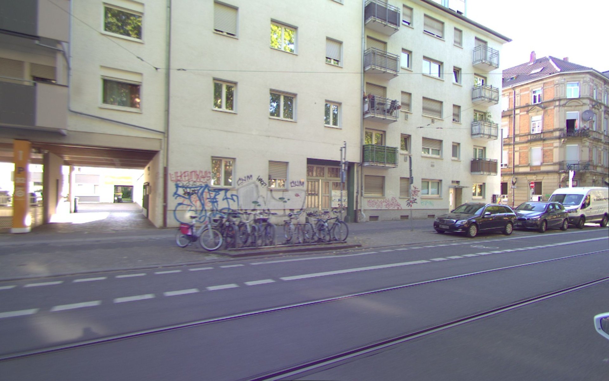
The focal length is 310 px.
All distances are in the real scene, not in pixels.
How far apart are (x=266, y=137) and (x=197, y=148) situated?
11.1 feet

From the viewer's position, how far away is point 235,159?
14671 mm

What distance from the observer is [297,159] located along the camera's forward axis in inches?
643

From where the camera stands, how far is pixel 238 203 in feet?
48.4

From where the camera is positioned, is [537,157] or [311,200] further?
[537,157]

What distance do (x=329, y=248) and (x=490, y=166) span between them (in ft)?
66.0

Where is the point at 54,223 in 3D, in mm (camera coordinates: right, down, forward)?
(-10332, 1183, 12791)

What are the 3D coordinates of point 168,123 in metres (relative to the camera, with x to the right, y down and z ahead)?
(-5.85, -2.79, 13.17)

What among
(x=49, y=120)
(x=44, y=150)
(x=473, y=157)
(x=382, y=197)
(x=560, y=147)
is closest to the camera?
(x=49, y=120)

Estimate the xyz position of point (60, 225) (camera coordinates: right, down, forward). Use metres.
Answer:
(-9.68, 1.22, 12.28)

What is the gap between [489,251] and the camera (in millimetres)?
9213

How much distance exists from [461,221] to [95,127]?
15284 mm

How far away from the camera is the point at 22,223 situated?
433 inches

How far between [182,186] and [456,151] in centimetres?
1967

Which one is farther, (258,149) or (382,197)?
(382,197)

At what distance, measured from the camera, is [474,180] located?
81.7 feet

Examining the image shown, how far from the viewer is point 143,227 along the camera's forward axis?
1234 cm

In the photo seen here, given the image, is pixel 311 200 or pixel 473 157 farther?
pixel 473 157

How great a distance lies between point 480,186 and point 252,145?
1958 centimetres

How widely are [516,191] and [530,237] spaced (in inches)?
1210

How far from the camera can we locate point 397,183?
67.0 ft

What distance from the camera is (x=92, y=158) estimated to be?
1885cm

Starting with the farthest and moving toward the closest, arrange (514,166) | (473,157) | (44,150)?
(514,166) → (473,157) → (44,150)
